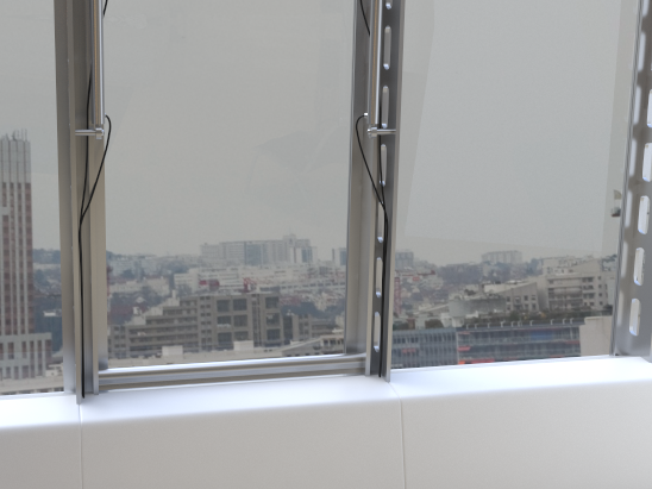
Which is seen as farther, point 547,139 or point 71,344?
point 547,139

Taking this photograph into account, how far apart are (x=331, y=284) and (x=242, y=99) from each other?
1.09 m

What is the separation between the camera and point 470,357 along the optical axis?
5.90m

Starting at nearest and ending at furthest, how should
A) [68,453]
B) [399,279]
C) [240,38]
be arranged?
[68,453]
[240,38]
[399,279]

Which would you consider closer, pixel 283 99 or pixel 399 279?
pixel 283 99

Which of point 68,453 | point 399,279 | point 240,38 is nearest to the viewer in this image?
point 68,453

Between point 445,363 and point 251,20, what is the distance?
215cm

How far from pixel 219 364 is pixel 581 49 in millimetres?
2552

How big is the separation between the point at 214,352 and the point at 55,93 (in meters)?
1.54

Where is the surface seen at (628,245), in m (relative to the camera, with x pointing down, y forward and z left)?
(0.01, 5.96, -1.72)

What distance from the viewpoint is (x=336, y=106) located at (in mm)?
5384

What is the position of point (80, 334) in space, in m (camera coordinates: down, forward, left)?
(0.45, 5.28, 1.22)

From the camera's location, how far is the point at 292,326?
5593mm

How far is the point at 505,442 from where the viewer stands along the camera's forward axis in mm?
5366

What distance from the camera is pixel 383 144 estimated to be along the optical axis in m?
5.39

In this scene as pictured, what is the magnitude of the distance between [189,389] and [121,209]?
951 mm

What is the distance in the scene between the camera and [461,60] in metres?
5.49

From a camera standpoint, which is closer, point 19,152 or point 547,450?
point 19,152

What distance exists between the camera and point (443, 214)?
5662mm

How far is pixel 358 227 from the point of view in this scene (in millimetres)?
5520

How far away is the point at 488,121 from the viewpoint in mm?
5606

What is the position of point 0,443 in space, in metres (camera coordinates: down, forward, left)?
(0.89, 4.78, 1.45)

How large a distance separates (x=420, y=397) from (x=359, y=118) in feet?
4.68
